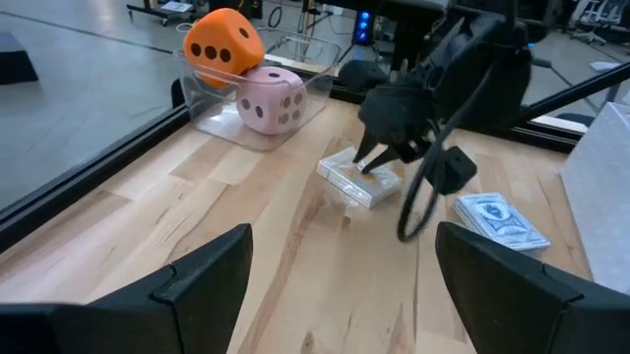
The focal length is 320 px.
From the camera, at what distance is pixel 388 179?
411 millimetres

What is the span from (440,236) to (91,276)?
293mm

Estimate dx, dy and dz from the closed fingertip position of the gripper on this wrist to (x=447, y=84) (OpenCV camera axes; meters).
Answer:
(0.087, -0.092, 0.130)

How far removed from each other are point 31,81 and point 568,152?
318.0 centimetres

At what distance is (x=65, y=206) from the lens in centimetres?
32.4

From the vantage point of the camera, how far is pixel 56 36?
307.8cm

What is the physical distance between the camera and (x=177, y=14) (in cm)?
370.6

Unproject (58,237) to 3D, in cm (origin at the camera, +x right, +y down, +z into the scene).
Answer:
(-24.3, 5.3, 29.6)

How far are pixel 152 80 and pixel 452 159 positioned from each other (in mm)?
2822

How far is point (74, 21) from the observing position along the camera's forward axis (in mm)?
3481

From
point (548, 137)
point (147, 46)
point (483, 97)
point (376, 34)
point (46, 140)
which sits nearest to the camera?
point (483, 97)

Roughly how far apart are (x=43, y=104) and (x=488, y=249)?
2804 mm

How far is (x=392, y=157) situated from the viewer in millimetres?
371

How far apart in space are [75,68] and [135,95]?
0.745m

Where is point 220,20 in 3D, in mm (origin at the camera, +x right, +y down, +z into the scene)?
(-125, -207, 408)

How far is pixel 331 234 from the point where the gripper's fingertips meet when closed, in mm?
237

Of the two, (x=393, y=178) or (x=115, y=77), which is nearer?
(x=393, y=178)

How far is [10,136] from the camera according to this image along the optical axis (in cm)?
179.8

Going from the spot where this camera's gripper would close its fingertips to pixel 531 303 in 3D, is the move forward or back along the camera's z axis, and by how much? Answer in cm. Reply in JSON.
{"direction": "back", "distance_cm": 4.4}

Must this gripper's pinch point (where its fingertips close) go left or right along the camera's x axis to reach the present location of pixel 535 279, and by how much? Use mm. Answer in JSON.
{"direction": "right", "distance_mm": 35}

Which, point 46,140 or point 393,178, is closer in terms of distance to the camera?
point 393,178

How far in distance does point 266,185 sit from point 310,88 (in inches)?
7.48

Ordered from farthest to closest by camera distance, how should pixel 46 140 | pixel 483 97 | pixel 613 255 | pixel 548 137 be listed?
pixel 46 140, pixel 548 137, pixel 613 255, pixel 483 97

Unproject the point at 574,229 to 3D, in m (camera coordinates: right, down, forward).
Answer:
(0.328, 0.063, 0.403)

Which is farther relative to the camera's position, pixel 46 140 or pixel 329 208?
pixel 46 140

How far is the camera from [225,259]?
0.082 m

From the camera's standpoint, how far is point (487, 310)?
0.260 feet
